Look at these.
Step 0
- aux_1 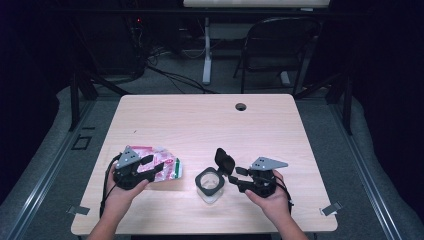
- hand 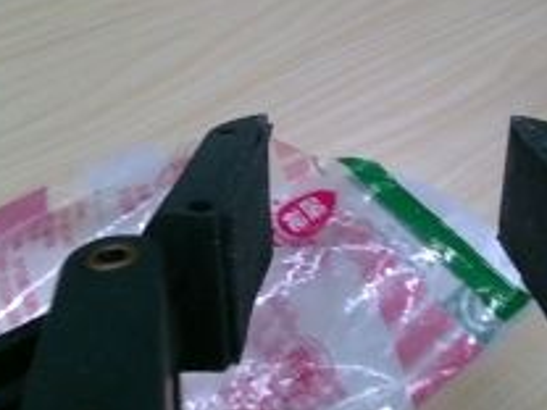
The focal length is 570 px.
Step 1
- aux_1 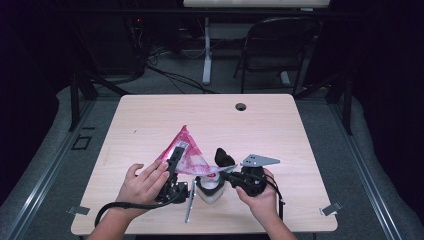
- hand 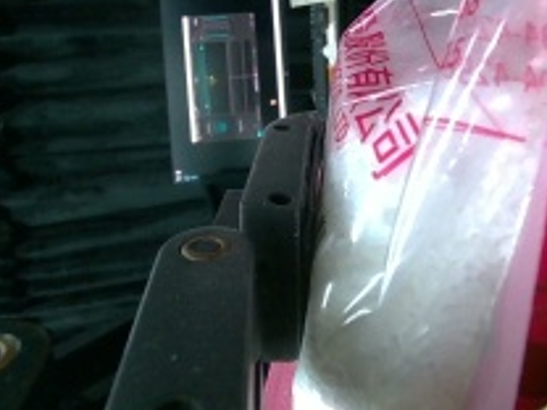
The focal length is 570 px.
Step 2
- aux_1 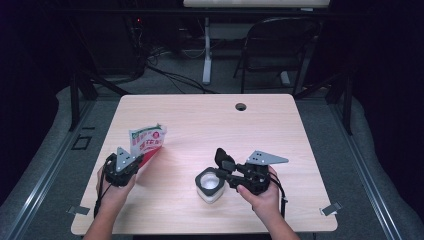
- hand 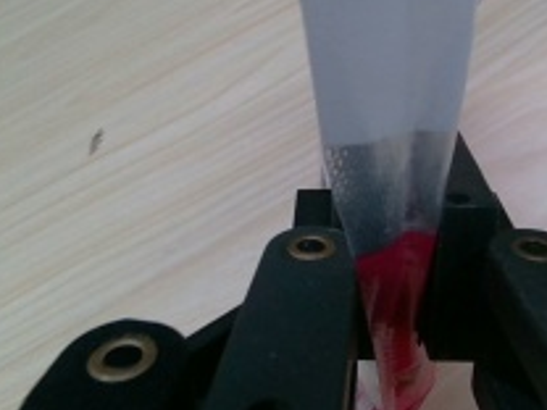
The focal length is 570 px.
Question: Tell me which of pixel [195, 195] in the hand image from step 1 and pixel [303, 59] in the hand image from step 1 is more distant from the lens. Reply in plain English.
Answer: Pixel [195, 195] in the hand image from step 1 is the more distant one.

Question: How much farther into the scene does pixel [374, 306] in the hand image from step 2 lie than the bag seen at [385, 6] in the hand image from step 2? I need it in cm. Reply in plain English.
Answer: Just about 2.9cm.

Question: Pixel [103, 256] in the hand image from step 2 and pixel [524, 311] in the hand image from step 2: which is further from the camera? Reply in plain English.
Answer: Pixel [103, 256] in the hand image from step 2 is further.

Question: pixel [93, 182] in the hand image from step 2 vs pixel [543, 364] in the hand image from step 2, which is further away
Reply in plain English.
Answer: Pixel [93, 182] in the hand image from step 2 is farther.

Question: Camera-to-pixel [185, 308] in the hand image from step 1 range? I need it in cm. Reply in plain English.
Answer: 6.6cm.

